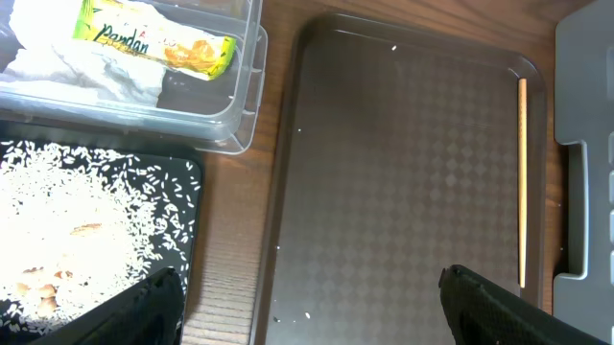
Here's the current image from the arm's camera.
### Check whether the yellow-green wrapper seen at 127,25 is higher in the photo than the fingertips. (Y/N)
Y.

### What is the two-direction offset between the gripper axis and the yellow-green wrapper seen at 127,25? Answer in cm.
17.0 cm to the left; 6.9 cm up.

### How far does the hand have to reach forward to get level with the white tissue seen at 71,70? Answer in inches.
8.3 in.

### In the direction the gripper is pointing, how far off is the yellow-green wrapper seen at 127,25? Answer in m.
0.247 m.

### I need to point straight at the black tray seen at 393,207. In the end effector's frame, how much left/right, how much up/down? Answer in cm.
9.0 cm to the right; 10.6 cm down.

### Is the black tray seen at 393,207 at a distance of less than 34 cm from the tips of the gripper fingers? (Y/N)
Y.

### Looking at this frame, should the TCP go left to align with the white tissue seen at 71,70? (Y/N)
Y.

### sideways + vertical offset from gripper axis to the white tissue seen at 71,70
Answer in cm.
20.7 cm to the left; 3.4 cm up.

